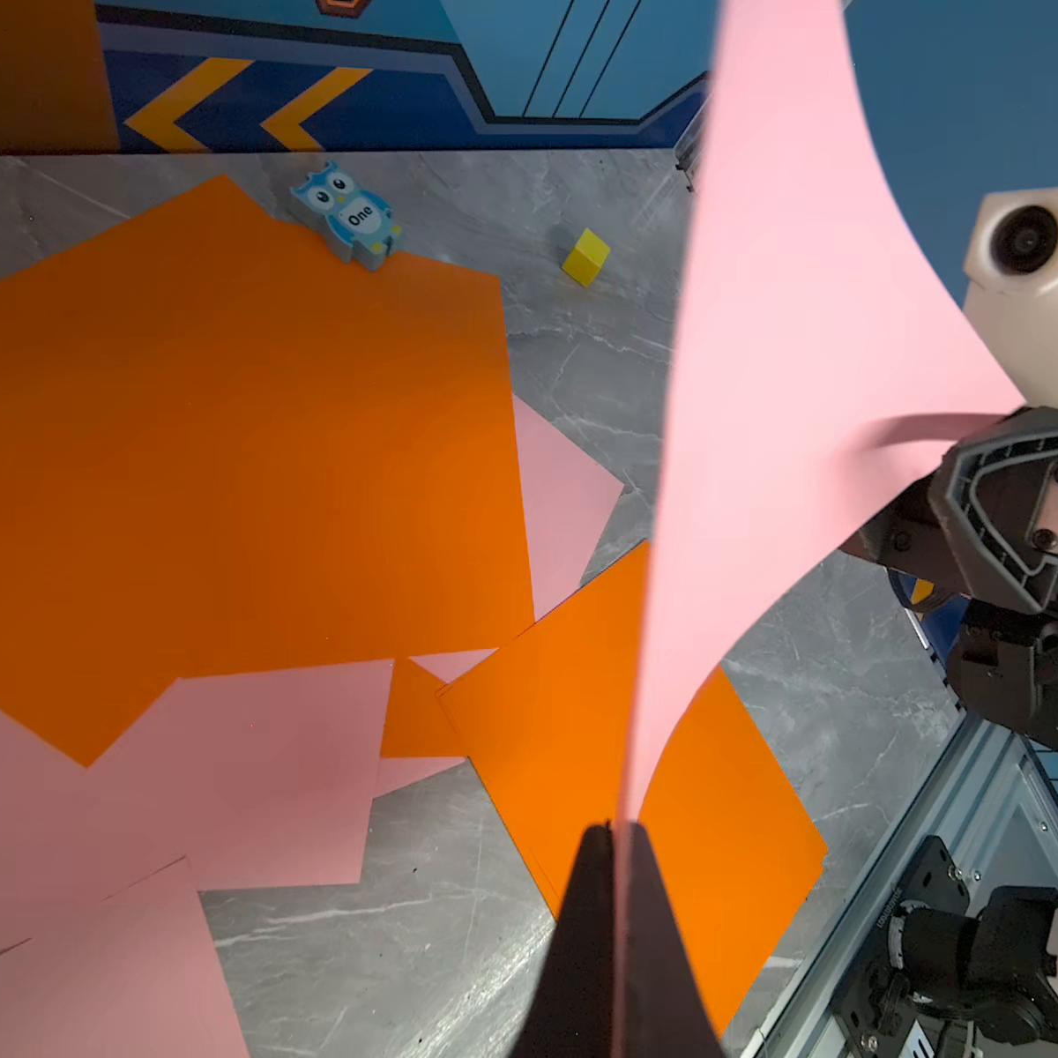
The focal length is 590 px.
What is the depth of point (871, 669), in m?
0.617
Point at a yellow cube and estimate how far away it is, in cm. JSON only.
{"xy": [586, 258], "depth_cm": 53.7}
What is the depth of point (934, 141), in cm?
58.0
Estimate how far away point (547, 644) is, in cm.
43.4
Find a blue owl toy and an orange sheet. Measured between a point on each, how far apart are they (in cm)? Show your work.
Blue owl toy: at (357, 226), depth ≈ 43.6 cm
Orange sheet: at (169, 465), depth ≈ 34.5 cm
Offset across the image ≈ 18.6 cm
Depth offset = 43.6 − 34.5 = 9.1 cm
Distance = √(offset across the image² + depth offset²) = √(18.6² + 9.1²) = 20.7 cm
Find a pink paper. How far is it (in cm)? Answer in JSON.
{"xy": [116, 986], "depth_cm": 27.3}
